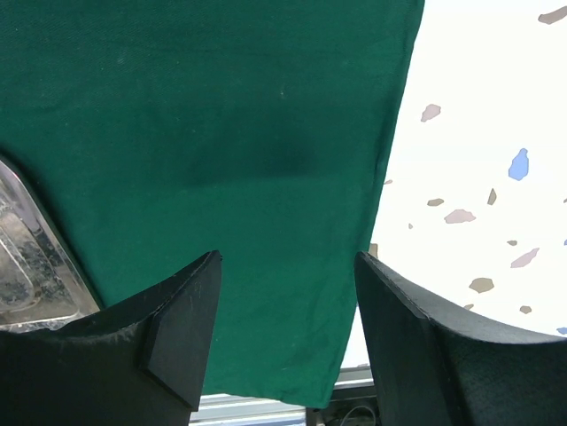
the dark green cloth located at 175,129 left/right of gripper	left
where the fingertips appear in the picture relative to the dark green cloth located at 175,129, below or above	below
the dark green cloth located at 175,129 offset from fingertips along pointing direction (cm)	6
